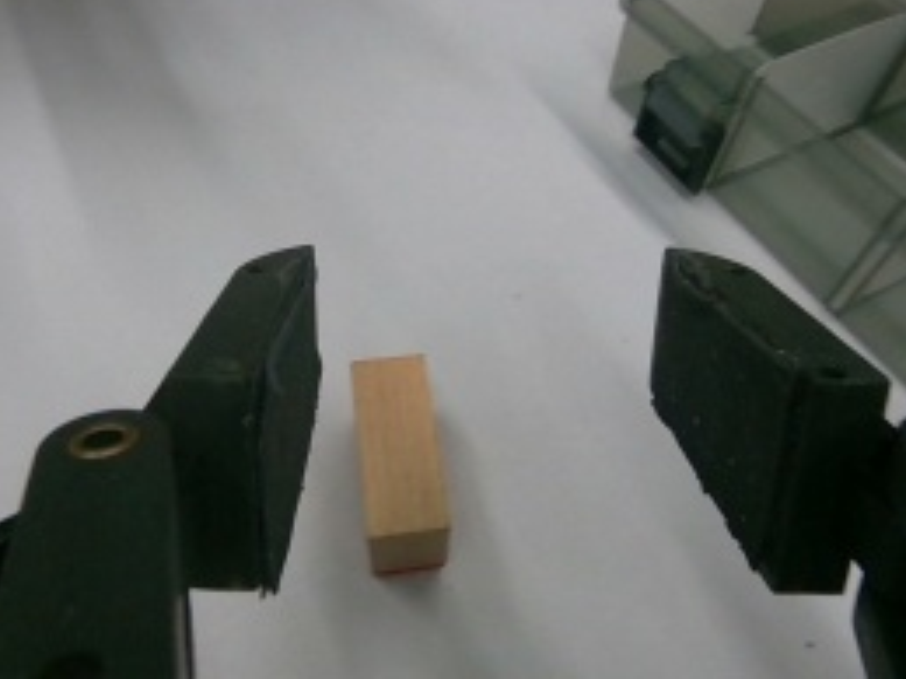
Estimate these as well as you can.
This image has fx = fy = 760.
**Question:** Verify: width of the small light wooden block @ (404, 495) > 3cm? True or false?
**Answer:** false

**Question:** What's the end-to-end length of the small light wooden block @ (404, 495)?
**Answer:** 4.1cm, roughly.

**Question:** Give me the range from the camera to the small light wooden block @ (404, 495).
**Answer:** Looks like 13.4cm.

